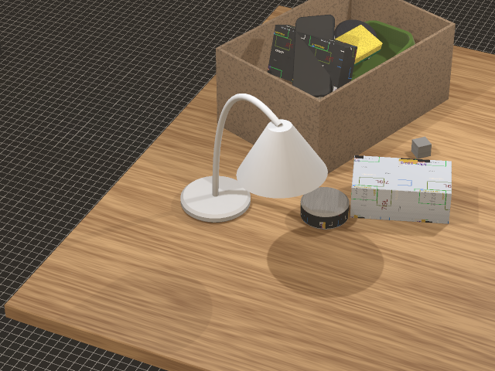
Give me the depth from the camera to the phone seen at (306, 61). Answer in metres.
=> Its depth is about 2.72 metres.
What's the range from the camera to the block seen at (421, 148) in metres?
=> Its depth is about 2.74 metres.
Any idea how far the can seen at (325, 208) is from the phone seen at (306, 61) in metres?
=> Approximately 0.30 metres.
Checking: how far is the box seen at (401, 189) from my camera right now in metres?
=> The camera is 2.56 metres from the box seen at (401, 189).
